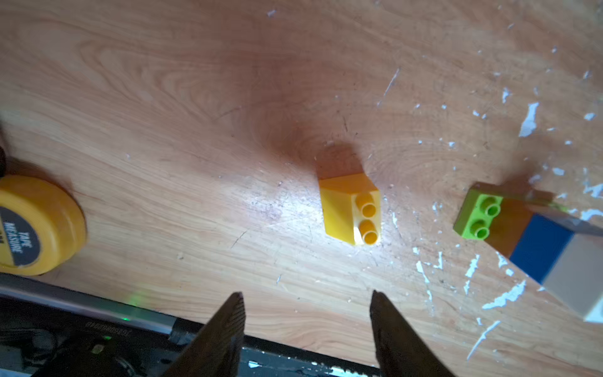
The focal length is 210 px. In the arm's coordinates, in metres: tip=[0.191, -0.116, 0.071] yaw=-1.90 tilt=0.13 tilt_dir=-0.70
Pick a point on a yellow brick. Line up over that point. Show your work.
Yellow brick: at (350, 208)
Going straight down, the gripper lands at: (300, 226)
Error right in the picture ≈ 0.026 m
Error up in the picture ≈ 0.028 m
Picture right, in the arm's axes = (cos(yaw), sin(yaw)) = (cos(-1.90), sin(-1.90)) = (-0.323, -0.946)
Picture up, in the arm's axes = (-sin(yaw), cos(yaw)) = (0.946, -0.323)
Move = error right × picture right + error up × picture up = 0.026 × (-0.323, -0.946) + 0.028 × (0.946, -0.323) = (0.018, -0.034) m
New position = tip + move = (0.191, -0.116) + (0.018, -0.034) = (0.209, -0.150) m
Distance to move = √(0.018² + (-0.034)²) = 0.038 m
Lined up before moving (within 0.02 m)? 0.038 ≥ 0.02, so no
